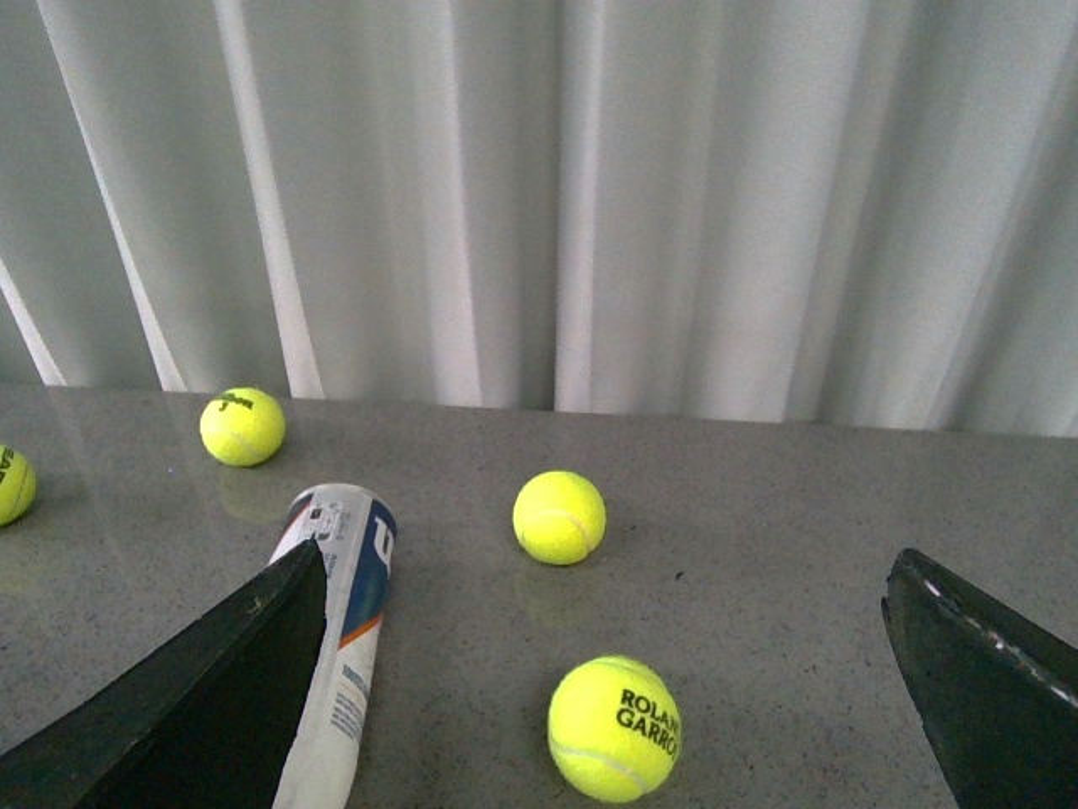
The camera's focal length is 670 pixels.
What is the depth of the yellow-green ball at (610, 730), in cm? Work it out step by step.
Physical span: about 6.6 cm
Edge pixels: (554, 759), (673, 700)
Span in the image = sqrt((673 - 554)^2 + (759 - 700)^2) = 133 px
Distance = focal length * physical span / span in the image = 670 * 6.6 / 133 = 33.2 cm
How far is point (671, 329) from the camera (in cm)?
66.3
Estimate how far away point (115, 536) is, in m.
0.521
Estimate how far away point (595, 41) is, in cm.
50.9
